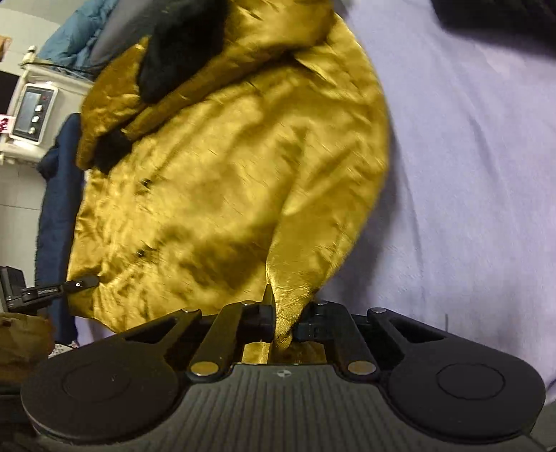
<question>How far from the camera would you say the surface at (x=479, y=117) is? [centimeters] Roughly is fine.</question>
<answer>About 14 centimeters.</answer>
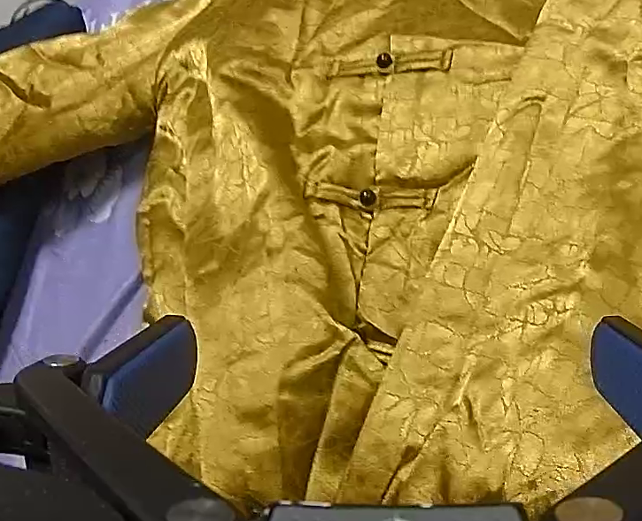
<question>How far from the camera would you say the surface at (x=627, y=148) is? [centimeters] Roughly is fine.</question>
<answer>About 28 centimeters.</answer>
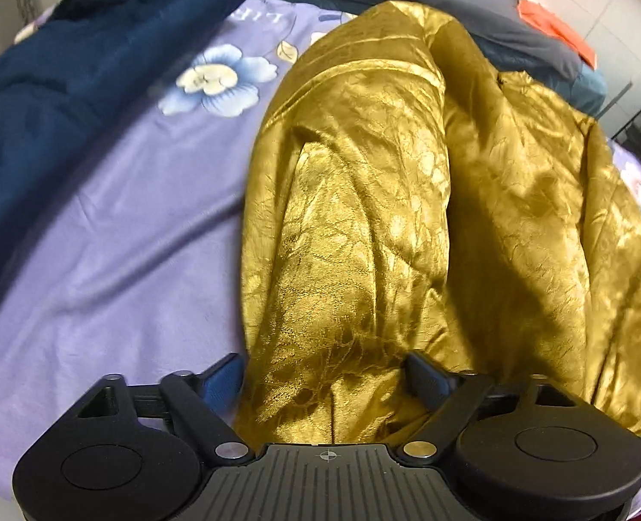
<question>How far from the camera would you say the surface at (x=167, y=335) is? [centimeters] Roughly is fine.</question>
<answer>About 16 centimeters.</answer>
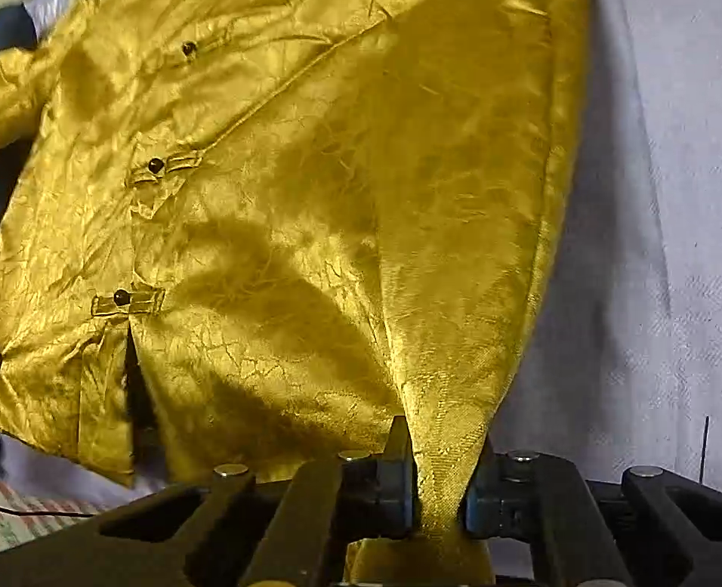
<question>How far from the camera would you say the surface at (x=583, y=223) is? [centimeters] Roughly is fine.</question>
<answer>About 19 centimeters.</answer>
